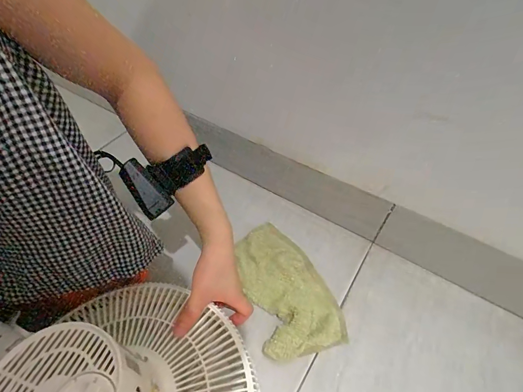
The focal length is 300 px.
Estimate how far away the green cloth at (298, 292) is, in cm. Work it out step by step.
Opposite edges: (268, 222), (309, 354)
Actual span ≈ 21.8 cm
Apparent span = sqrt((309 - 268)^2 + (354 - 222)^2) = 138 px
Distance from the camera = focal length * actual span / apparent span = 300 * 21.8 / 138 = 47.4 cm
